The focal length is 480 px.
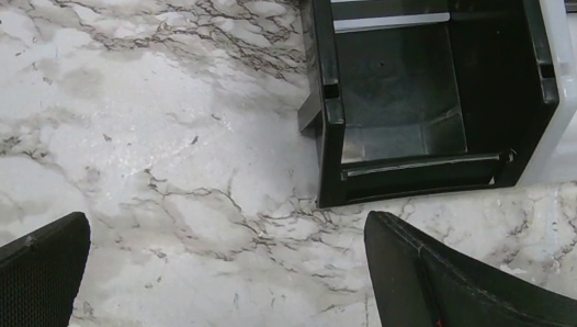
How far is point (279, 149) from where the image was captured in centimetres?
30.6

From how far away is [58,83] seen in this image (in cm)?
29.2

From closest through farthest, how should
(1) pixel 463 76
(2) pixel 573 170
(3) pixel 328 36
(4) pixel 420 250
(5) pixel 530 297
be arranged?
1. (5) pixel 530 297
2. (4) pixel 420 250
3. (3) pixel 328 36
4. (2) pixel 573 170
5. (1) pixel 463 76

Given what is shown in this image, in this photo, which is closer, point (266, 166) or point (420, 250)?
point (420, 250)

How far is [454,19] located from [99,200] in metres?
0.256

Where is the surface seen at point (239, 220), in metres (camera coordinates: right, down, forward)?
(-0.031, 0.035, 0.298)

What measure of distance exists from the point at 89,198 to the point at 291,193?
0.415ft

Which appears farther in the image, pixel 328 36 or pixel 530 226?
pixel 530 226

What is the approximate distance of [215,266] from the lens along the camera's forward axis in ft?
0.960

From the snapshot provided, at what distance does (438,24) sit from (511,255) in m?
0.159

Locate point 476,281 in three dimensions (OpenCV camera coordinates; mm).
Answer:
(35, 22, 92)

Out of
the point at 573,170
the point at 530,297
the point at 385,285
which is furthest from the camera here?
the point at 573,170

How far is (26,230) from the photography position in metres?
0.280

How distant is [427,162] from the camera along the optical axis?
271 millimetres

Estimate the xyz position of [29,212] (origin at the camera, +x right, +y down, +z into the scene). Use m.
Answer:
(-0.160, 0.030, 0.281)

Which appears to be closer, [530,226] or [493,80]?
[493,80]

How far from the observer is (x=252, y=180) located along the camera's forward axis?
0.302 m

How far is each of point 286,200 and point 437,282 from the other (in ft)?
0.679

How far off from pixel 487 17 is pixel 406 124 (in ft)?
0.257

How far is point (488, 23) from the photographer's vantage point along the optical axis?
284 mm

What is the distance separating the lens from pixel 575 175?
0.296 metres

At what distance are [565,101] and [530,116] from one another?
0.017 m

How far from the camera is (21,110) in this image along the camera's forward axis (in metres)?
0.287
